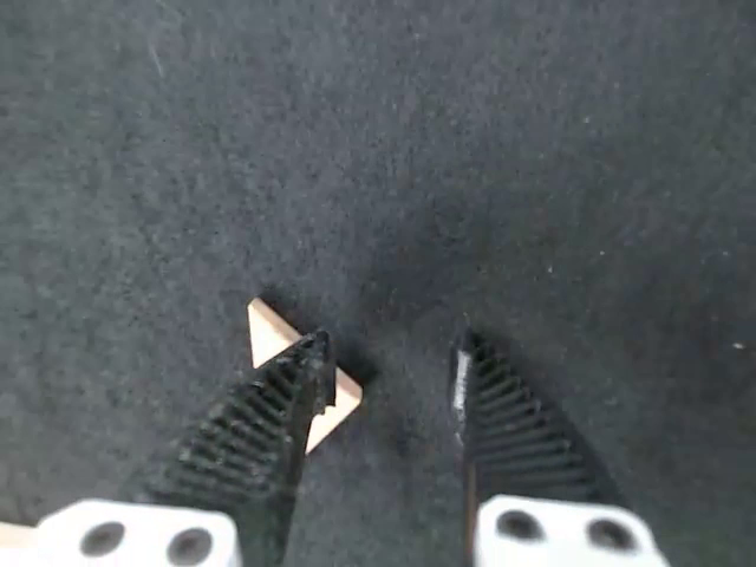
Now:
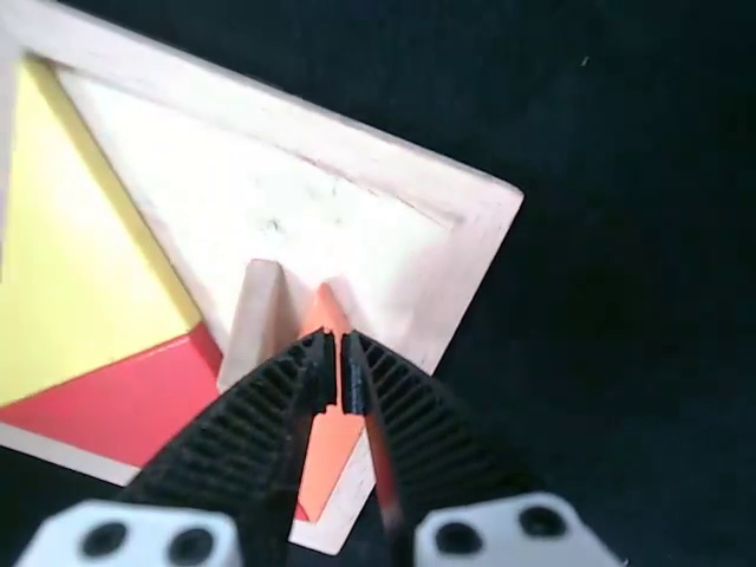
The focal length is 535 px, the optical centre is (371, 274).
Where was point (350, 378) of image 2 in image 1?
on the gripper
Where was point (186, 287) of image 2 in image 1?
out of view
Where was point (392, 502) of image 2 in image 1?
on the gripper
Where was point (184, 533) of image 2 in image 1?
on the gripper
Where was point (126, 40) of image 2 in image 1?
out of view
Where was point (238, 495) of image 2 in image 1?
on the gripper
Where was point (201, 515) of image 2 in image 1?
on the gripper
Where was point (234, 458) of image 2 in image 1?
on the gripper
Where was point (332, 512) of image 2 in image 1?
out of view
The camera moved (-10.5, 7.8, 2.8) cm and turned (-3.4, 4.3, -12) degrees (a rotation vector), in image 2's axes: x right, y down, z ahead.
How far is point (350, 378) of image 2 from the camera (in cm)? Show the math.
In image 1: it moves with the camera, so can't triangulate
Estimated depth ≈ 11.5 cm
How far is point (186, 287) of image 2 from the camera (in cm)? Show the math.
In image 1: out of view, so can't triangulate
Estimated depth ≈ 13.7 cm
